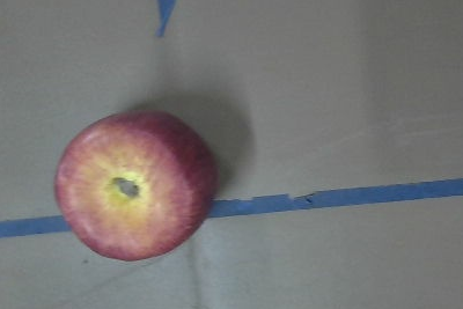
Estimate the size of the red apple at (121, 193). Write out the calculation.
True size ≈ 7.5 cm
Edges: (71, 227), (201, 140)
Size in pixels = √((201 − 71)² + (227 − 140)²) = 156 px
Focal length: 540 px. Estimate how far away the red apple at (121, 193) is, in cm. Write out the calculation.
Depth = focal length × true size ÷ size in pixels = 540 × 7.5 ÷ 156 = 26.0 cm
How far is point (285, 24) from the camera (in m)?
0.29
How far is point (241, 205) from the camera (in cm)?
31.0
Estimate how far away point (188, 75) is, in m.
0.30
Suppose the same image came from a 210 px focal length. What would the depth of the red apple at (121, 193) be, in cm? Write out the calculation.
Depth = focal length × true size ÷ size in pixels = 210 × 7.5 ÷ 156 = 10.1 cm
